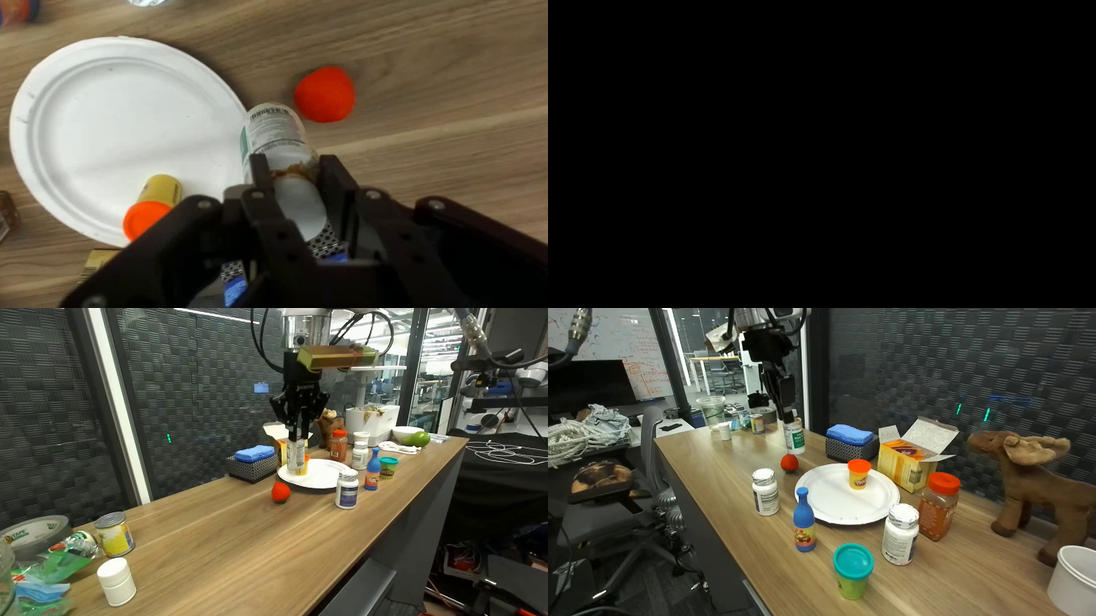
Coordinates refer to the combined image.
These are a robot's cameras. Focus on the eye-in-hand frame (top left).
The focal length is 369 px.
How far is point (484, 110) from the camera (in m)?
0.313
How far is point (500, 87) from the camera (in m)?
0.303
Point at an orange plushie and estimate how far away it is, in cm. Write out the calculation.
Pixel: (326, 95)
Opposite edges: (293, 94), (354, 94)
Apparent span = 354 - 293 = 61 px
Real span ≈ 4.7 cm
Distance = focal length · real span / apparent span = 369 · 4.7 / 61 = 28.4 cm
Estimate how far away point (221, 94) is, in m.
0.293
